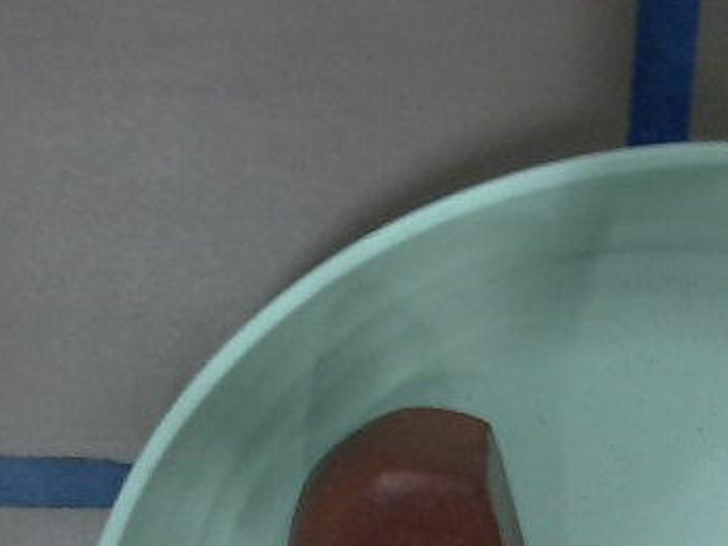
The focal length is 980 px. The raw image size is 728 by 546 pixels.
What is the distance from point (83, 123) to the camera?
16.6 cm

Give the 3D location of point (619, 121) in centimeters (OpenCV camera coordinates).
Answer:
(4.2, -2.5, 16.3)

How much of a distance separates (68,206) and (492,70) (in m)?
0.07

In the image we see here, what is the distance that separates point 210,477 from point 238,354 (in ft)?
0.09

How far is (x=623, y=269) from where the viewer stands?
0.16 metres

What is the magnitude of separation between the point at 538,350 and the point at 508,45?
1.96 inches

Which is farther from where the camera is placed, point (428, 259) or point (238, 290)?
point (238, 290)

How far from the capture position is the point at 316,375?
15.7 cm

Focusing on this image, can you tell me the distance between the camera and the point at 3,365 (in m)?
0.17

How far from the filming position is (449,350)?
0.16 m

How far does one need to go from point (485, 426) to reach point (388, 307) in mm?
29

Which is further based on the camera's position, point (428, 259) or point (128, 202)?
point (128, 202)

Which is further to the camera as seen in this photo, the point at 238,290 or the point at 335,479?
the point at 238,290

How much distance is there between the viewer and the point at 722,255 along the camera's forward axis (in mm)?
156

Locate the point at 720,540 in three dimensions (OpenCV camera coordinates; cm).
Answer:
(6.4, 4.8, 17.3)

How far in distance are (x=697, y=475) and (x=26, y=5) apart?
13.8 centimetres

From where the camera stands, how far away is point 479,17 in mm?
161

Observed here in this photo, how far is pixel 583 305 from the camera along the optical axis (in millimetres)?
161

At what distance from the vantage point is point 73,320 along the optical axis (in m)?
0.17

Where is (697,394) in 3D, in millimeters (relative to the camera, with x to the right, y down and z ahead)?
(57, 21, 167)
